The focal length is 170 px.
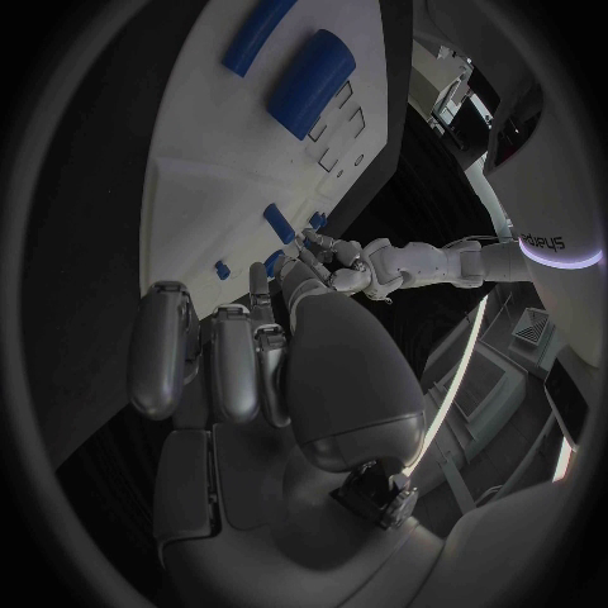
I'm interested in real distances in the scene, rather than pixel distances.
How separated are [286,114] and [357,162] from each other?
0.237 metres

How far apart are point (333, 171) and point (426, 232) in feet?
4.550

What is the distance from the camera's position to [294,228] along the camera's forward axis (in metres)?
0.287

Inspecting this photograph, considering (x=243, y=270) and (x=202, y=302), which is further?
(x=243, y=270)

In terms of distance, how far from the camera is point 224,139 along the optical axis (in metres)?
0.084

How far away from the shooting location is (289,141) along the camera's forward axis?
127 millimetres

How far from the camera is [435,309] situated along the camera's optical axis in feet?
3.842

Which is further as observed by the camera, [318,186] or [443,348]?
[443,348]

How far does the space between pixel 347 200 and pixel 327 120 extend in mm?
325

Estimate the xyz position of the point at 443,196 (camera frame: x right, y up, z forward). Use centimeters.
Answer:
(119.0, 70.8, 100.6)

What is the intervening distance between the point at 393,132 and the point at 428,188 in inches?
48.63

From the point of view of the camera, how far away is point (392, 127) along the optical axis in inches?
9.56

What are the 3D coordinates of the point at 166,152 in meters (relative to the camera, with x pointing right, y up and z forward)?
(-0.071, 0.065, 0.061)

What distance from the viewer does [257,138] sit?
103 mm

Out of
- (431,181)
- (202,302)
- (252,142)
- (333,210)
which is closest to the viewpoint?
(252,142)

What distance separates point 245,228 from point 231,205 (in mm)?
38

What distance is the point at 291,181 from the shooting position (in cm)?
18.1

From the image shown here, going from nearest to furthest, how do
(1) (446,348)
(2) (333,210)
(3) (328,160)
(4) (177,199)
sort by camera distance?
(4) (177,199)
(3) (328,160)
(2) (333,210)
(1) (446,348)

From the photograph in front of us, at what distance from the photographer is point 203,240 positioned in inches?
4.93

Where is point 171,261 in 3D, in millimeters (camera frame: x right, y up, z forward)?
(-100, 27, 110)

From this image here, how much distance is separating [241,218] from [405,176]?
1498mm

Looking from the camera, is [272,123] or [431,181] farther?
[431,181]

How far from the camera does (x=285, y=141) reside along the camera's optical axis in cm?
12.5
